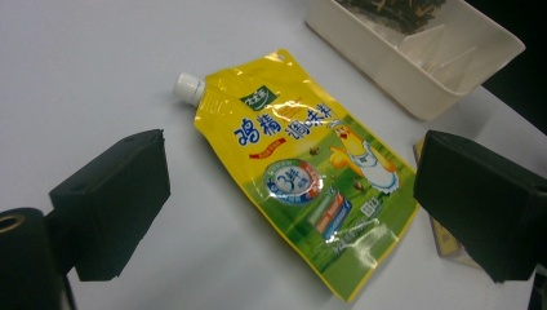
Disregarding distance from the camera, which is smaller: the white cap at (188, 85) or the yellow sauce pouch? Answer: The white cap.
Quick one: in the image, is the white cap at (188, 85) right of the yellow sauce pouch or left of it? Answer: Left.
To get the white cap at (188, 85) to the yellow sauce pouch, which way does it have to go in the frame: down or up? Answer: Down.
